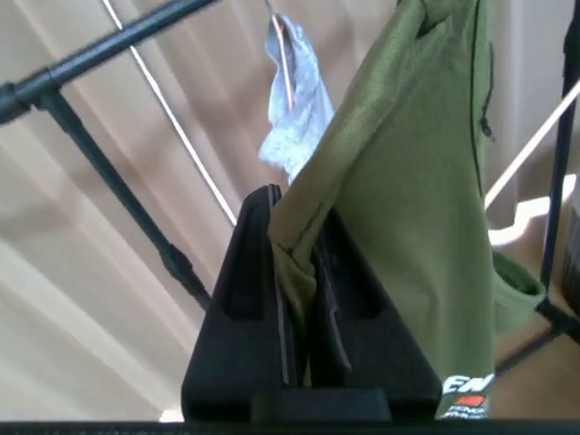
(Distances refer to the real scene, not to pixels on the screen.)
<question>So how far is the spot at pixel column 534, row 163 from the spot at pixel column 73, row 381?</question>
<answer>Approximately 1.429 meters</answer>
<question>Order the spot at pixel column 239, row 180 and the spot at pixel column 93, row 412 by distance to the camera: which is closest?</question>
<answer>The spot at pixel column 239, row 180</answer>
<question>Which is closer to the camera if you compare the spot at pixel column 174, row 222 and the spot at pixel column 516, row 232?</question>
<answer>The spot at pixel column 174, row 222</answer>
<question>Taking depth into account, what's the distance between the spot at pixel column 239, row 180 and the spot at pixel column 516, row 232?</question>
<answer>Approximately 0.979 meters</answer>
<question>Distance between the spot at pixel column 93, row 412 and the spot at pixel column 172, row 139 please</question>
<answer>Approximately 0.839 meters</answer>
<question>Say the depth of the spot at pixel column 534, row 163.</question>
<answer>Approximately 1.216 meters</answer>
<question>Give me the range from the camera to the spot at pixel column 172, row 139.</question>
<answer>Approximately 0.742 meters</answer>
